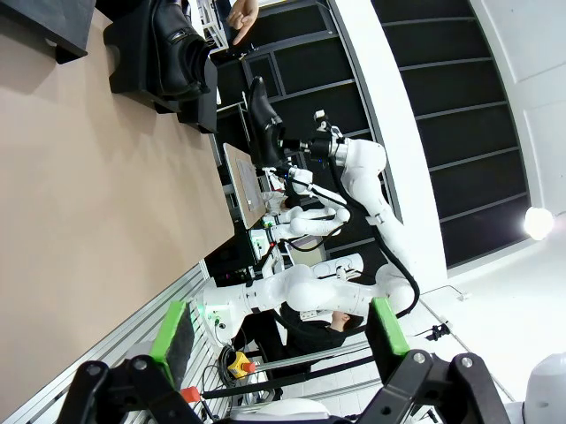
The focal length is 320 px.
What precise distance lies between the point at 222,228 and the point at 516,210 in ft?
20.016

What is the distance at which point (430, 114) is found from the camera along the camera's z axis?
475.6 cm

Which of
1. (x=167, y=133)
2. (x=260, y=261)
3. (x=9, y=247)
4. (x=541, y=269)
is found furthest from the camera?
(x=541, y=269)

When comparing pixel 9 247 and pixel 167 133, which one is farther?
pixel 167 133

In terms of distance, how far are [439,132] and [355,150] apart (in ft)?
15.567

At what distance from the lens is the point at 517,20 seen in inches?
140.02

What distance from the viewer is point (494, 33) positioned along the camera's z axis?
4.315 m

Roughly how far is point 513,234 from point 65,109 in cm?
669.0

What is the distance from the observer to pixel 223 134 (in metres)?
5.366

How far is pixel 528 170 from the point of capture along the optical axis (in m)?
4.830

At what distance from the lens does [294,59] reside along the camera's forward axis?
4.991 m

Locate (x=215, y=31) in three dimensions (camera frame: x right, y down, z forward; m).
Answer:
(-0.990, -2.766, 4.136)

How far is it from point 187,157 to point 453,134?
5.196 meters

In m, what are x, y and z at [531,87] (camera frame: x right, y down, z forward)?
(4.305, -2.251, 3.981)

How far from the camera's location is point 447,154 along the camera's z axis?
4843 millimetres

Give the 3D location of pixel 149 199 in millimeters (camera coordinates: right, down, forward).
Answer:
(-269, -37, 614)

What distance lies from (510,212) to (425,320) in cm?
288.6

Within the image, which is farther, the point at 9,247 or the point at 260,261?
the point at 260,261

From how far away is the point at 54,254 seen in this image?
0.312m

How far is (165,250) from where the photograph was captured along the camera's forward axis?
62.7 cm

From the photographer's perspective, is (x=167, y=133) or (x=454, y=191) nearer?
(x=167, y=133)

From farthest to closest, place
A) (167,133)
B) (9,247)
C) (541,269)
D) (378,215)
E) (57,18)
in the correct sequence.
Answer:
(541,269) > (378,215) > (167,133) > (57,18) > (9,247)

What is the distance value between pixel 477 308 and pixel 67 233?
4788 millimetres
